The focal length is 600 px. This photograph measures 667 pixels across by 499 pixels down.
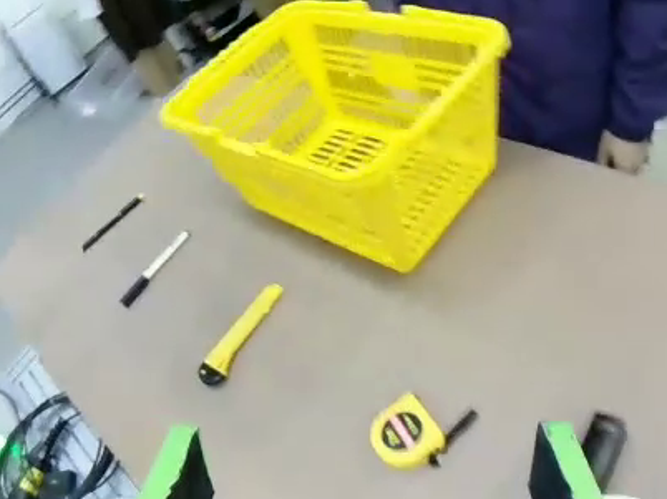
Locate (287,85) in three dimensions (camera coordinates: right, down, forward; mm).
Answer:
(-61, -217, 778)

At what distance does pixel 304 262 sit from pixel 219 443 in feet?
0.819

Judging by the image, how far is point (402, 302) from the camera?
0.653 metres

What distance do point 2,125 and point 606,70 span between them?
12.570 feet

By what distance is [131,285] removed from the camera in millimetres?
899

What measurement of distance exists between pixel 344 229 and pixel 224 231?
0.980ft

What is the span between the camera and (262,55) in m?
0.771

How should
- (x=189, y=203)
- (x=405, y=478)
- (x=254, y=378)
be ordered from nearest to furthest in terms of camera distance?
1. (x=405, y=478)
2. (x=254, y=378)
3. (x=189, y=203)

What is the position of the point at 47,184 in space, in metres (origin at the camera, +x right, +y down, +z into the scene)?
(-1.446, -0.327, 2.818)

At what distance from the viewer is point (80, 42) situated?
131.42 inches

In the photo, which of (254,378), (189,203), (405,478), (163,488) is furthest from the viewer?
(189,203)

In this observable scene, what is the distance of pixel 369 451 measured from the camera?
561 millimetres

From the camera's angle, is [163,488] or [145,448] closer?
[163,488]

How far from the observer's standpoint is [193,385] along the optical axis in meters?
0.724

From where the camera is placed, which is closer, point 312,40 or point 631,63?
point 631,63

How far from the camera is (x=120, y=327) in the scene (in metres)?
0.854

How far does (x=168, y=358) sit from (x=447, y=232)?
0.391 metres

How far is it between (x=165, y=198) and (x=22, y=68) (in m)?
3.147

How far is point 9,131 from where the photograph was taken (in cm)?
362.7

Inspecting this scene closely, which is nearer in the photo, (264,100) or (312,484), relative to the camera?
(312,484)

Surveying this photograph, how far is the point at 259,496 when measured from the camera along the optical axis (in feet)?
1.920

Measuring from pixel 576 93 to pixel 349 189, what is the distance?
1.044ft

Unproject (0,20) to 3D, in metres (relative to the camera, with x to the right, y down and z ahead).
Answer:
(-1.972, -1.351, 3.032)
